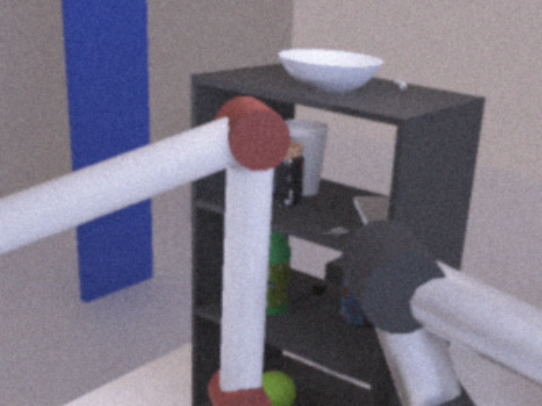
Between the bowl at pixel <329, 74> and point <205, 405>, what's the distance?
25.3 in
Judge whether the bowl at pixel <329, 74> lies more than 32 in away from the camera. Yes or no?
Yes
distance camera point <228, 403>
41.9 in
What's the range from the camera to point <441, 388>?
37.9 in
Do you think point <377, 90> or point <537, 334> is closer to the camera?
Point <537, 334>
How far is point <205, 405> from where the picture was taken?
54.0 in
